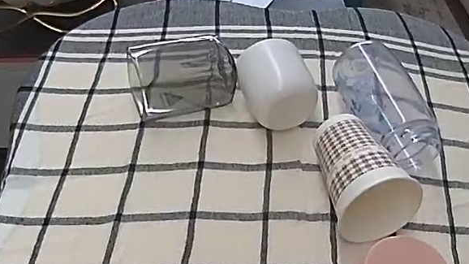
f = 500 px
Prompt: If this shot were printed on clear film and looked at from the front, would the white cup @ [277, 96] appear on the right or left of the patterned paper cup @ [366, 179]?
Response: Left.

Prompt: From the camera, which is not to the right of the other, the patterned paper cup @ [366, 179] or the white cup @ [277, 96]?
Response: The white cup.

Prompt: Zoomed in at the bottom of this image and scrolling up, which of the white cup @ [277, 96] or the patterned paper cup @ [366, 179] comes into view first?
Response: The patterned paper cup.

